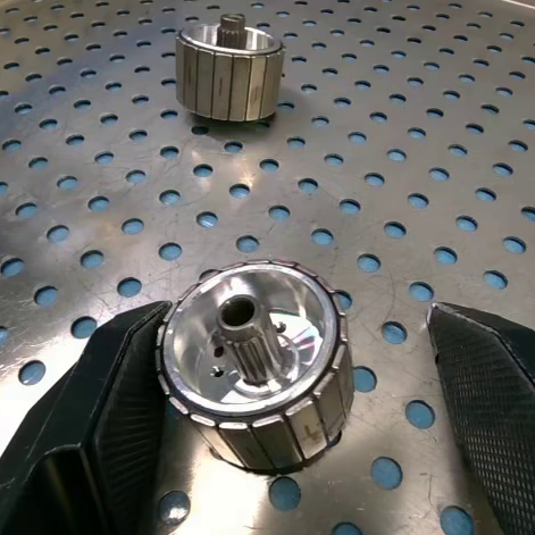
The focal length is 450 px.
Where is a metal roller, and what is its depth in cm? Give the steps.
Pixel: (228, 61)
Edge pixels: (177, 67), (282, 67)
Apparent size = 282 - 177 = 105 px
True size: about 3.5 cm
Depth = focal length * true size / apparent size = 450 * 3.5 / 105 = 15.0 cm
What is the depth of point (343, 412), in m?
0.09
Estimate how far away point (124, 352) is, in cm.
8.0
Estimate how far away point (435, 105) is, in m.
0.17
